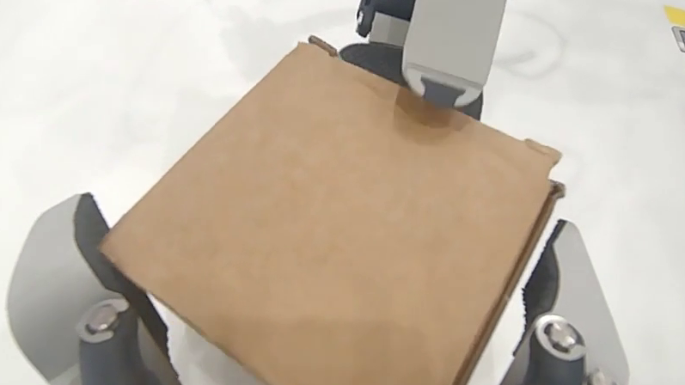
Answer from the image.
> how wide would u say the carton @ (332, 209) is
The carton @ (332, 209): about 8.3 cm.
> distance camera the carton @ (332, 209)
Looks like 9.6 cm.
